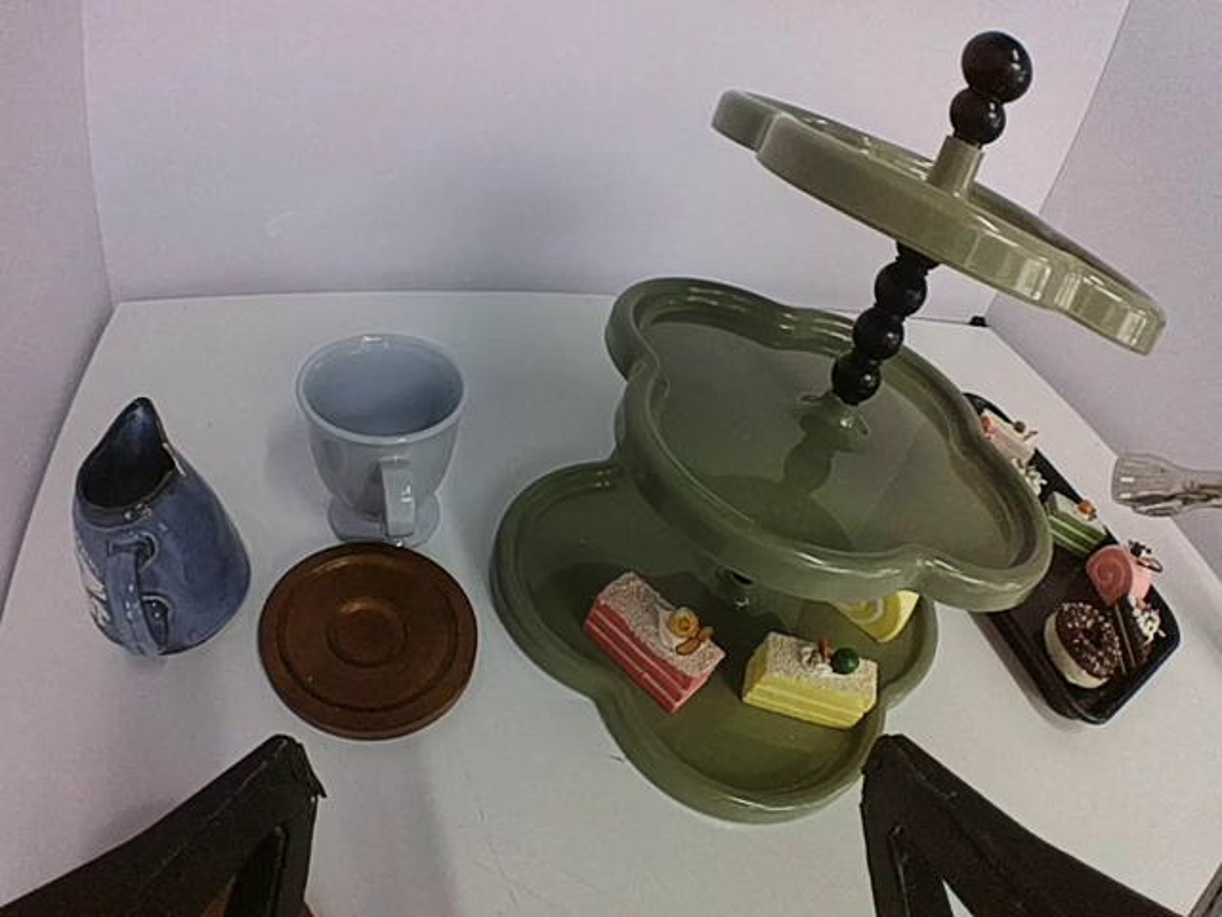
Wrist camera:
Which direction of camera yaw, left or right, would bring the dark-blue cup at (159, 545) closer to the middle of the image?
left
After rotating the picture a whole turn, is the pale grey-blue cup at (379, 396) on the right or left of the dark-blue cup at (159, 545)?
right
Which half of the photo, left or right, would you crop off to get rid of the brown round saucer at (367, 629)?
left
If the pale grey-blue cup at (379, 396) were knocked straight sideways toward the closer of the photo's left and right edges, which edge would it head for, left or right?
left
